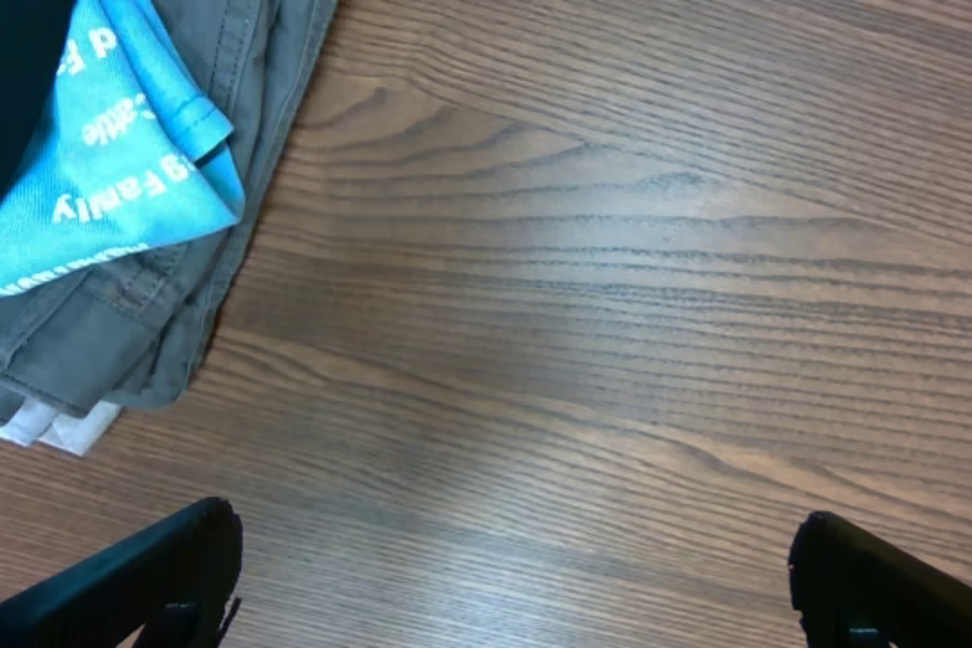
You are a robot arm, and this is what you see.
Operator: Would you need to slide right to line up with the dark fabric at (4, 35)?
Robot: No
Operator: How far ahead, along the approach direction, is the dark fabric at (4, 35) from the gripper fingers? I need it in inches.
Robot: 4.5 in
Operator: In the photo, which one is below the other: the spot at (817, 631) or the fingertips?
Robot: The spot at (817, 631)
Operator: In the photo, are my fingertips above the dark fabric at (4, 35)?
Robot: No
